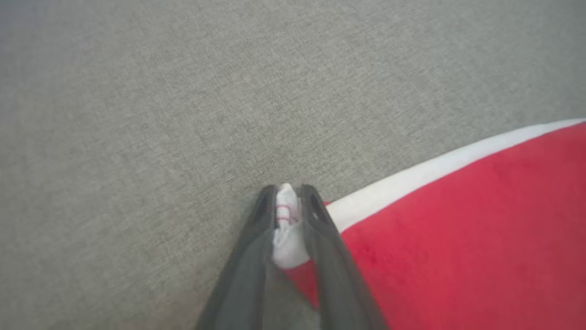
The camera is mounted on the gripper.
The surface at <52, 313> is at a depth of 75 mm.
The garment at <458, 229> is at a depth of 103 mm.
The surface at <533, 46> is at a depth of 172 mm.
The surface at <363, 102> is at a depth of 121 mm.
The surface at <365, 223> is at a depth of 98 mm.
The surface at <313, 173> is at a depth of 105 mm.
